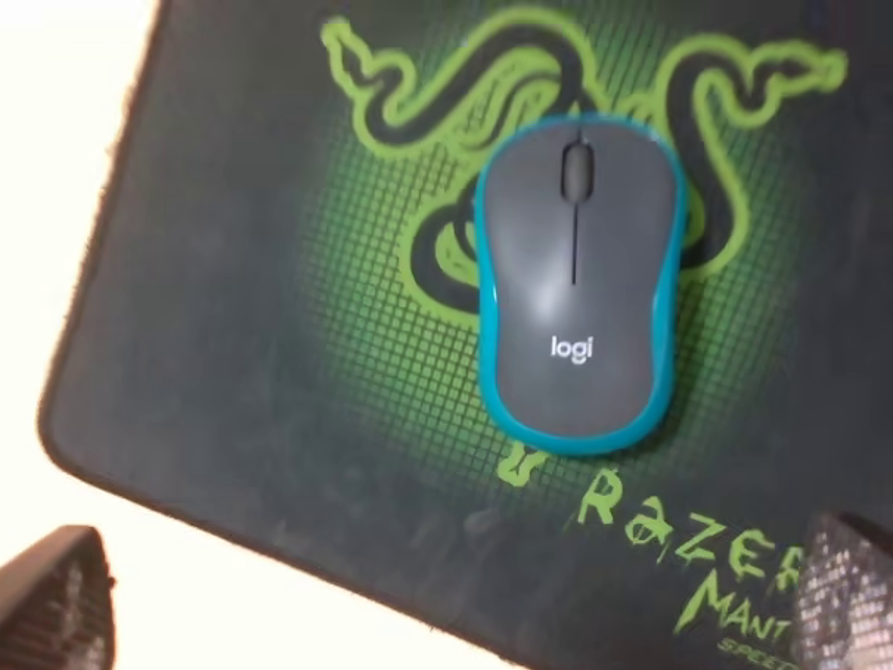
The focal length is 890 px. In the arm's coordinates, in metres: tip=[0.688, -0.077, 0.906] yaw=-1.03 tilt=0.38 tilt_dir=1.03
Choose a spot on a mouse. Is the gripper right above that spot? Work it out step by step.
Mouse: at (579, 199)
Where the gripper would land: (520, 437)
Error right in the picture ≈ 0.016 m
Error up in the picture ≈ 0.067 m
Picture right, in the arm's axes = (cos(yaw), sin(yaw)) = (cos(-1.03), sin(-1.03)) = (0.515, -0.857)
Picture up, in the arm's axes = (-sin(yaw), cos(yaw)) = (0.857, 0.515)
Move = error right × picture right + error up × picture up = 0.016 × (0.515, -0.857) + 0.067 × (0.857, 0.515) = (0.066, 0.021) m
Goal = tip + move = (0.688, -0.077) + (0.066, 0.021) = (0.754, -0.056) m
Length of the move = √(0.066² + 0.021²) = 0.069 m
Lined up (within 0.02 m)? 0.069 ≥ 0.02, so no
